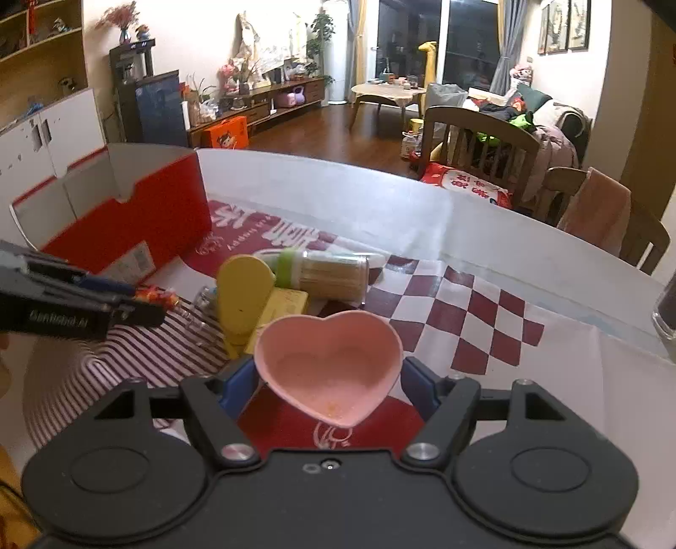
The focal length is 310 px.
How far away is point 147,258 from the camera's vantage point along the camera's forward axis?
30.2cm

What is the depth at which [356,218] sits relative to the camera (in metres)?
0.400

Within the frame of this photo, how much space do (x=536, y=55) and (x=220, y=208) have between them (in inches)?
177.26

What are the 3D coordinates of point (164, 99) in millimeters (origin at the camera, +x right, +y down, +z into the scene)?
(-1237, -1395, 1773)

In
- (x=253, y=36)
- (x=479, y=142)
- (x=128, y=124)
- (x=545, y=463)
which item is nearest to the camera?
(x=545, y=463)

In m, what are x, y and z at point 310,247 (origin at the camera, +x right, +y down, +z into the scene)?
(-0.024, -0.046, 0.349)

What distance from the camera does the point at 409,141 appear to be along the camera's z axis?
2419 mm

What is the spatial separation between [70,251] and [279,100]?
3.690 m

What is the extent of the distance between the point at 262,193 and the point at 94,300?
0.345 meters

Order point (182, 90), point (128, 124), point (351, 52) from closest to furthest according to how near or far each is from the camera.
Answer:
1. point (128, 124)
2. point (182, 90)
3. point (351, 52)

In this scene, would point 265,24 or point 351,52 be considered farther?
point 351,52

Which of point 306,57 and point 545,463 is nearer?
point 545,463

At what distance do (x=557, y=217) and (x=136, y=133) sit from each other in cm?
246.8

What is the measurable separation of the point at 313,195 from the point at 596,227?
0.761 meters

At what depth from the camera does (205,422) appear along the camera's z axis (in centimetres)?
6.6

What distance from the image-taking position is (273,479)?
0.049m

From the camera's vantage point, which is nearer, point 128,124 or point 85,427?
point 85,427

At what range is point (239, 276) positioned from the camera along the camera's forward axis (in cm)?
25.6

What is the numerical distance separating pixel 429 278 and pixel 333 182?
0.831 feet

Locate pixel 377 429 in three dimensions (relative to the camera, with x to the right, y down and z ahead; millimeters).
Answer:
(31, 96, 200)

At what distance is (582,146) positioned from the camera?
1246 mm

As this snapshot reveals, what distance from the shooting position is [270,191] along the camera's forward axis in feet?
1.498

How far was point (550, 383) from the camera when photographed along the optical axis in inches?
8.69
